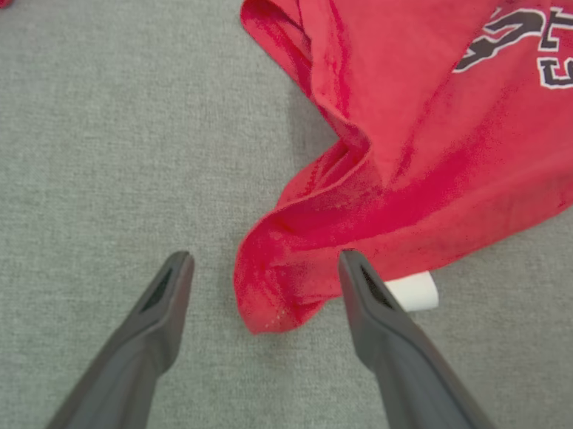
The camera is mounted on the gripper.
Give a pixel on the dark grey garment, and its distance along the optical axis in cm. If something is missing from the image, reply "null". null
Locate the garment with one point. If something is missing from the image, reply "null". (434, 143)
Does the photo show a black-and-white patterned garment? No.
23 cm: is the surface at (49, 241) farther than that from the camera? No.
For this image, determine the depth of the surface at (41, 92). 15.3 cm.
